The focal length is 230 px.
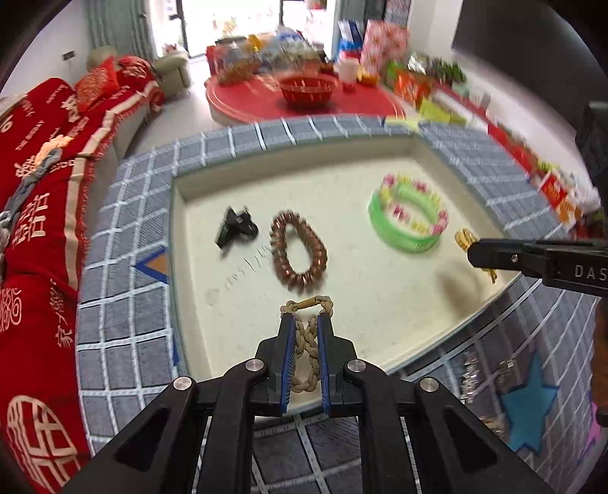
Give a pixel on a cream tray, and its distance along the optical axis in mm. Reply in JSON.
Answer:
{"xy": [380, 304], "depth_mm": 167}

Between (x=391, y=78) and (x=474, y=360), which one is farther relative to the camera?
(x=391, y=78)

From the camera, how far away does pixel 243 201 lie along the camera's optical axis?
21.2 cm

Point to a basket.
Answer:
[307,89]

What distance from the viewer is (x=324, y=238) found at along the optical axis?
0.193 meters

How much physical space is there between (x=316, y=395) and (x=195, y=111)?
2058 millimetres

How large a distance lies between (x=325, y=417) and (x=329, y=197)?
0.186 metres

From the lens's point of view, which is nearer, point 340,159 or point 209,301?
point 209,301

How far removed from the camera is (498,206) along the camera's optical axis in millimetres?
243

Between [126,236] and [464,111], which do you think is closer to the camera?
[126,236]

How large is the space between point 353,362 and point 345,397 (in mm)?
15

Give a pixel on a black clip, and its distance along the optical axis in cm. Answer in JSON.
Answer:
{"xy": [236, 227], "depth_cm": 17.7}

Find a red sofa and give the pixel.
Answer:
(45, 189)

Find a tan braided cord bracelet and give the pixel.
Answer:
[307, 342]

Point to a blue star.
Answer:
(528, 402)

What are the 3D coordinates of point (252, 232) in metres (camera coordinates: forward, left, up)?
(0.188, 0.044, 0.022)

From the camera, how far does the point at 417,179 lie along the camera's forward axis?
0.247 metres

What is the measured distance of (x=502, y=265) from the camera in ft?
0.376

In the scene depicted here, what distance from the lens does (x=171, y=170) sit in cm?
24.4

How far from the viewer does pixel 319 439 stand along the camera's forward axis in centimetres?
12.0

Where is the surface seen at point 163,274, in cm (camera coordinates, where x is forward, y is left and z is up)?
(17.4, 12.3, -1.3)

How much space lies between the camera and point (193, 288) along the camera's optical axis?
167 millimetres

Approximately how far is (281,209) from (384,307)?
0.121 metres
